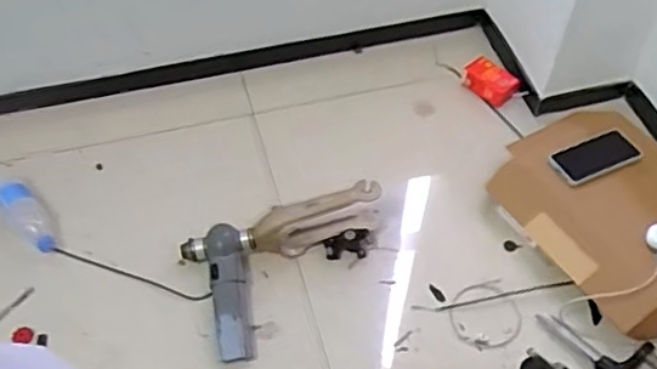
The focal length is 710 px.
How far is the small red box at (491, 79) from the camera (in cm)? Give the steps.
Endpoints: (466, 64), (511, 97)
Physical size: about 12.2 cm
Size in the image = sqrt((511 - 466)^2 + (97 - 64)^2) = 56 px
Depth = focal length * physical size / size in the image = 710 * 12.2 / 56 = 154.7 cm
